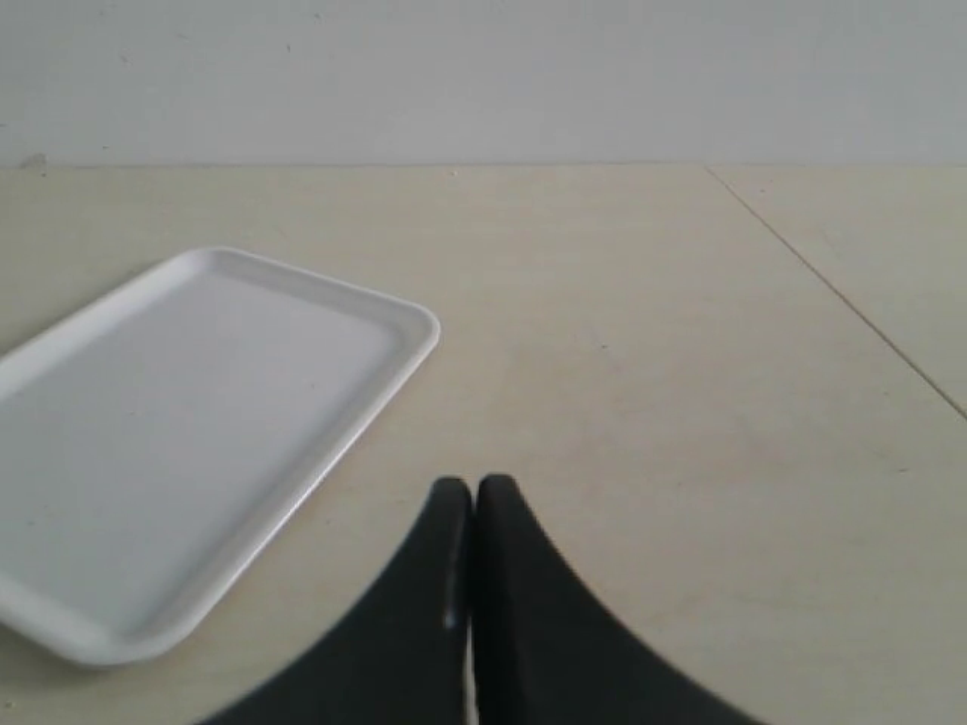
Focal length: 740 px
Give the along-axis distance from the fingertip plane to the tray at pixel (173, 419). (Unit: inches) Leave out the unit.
9.3
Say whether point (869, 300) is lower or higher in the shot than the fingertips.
Higher.
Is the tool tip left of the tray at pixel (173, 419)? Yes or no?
No.
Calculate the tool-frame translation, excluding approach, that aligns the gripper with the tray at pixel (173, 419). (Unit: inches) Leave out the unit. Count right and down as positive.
(-5.9, 3.9)
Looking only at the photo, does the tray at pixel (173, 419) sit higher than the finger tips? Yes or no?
Yes.
